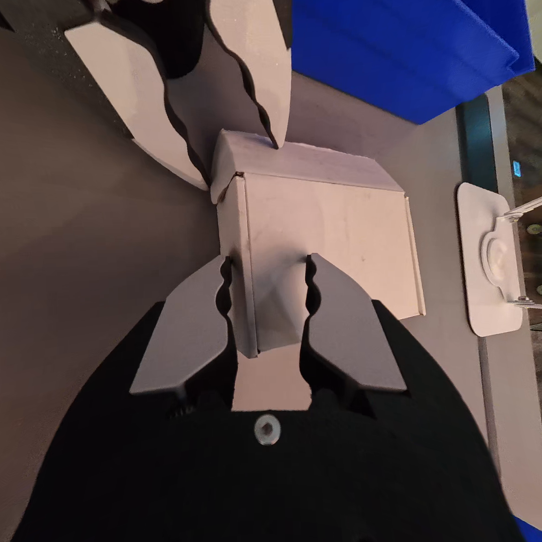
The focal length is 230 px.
Input: How far is the spot at (108, 108) from where the picture was taken, in inches? No need to be exact.
Output: It's roughly 4 in from the lens.
Input: How far back from the lens is the spot at (197, 210), in inches? No need to be exact.
Output: About 7 in from the camera.
Input: Estimate the distance between the camera and the spot at (469, 220). Answer in inches. No need to be exact.
Output: About 13 in from the camera.
Input: Which of the spot at (191, 144) and the spot at (81, 349) is at the front, depth-wise?
Output: the spot at (81, 349)
Input: Check which of the spot at (526, 111) and the spot at (476, 104) is farther from the camera.
Output: The farther one is the spot at (526, 111).
Input: Estimate how far the spot at (469, 220) lies from the spot at (476, 104) in the physical scene. Answer in inches. No need to be exact.
Output: Roughly 9 in.
Input: Kindly provide the distance between the spot at (526, 111) and the spot at (197, 210). Answer in inches. No need to be exact.
Output: Best guess: 169 in.
